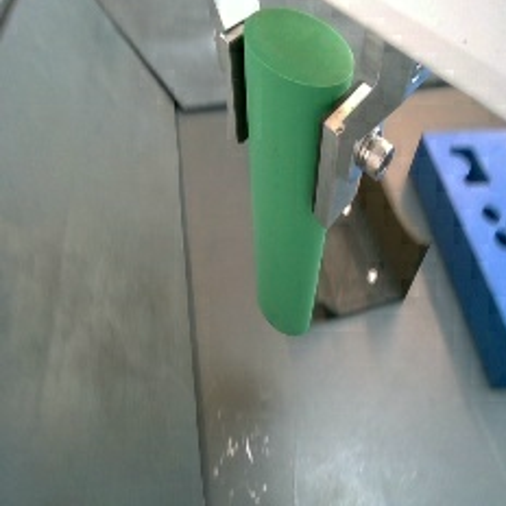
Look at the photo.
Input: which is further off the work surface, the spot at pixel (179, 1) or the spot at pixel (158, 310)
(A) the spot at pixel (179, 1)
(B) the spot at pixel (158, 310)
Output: A
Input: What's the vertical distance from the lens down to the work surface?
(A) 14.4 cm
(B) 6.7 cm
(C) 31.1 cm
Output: C
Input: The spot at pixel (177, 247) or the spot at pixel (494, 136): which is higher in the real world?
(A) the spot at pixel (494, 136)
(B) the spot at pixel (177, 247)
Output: A
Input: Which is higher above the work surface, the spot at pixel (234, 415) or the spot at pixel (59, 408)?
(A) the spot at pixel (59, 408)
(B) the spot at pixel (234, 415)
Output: A
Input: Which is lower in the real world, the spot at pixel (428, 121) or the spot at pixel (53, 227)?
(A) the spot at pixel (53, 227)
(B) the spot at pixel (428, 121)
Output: B
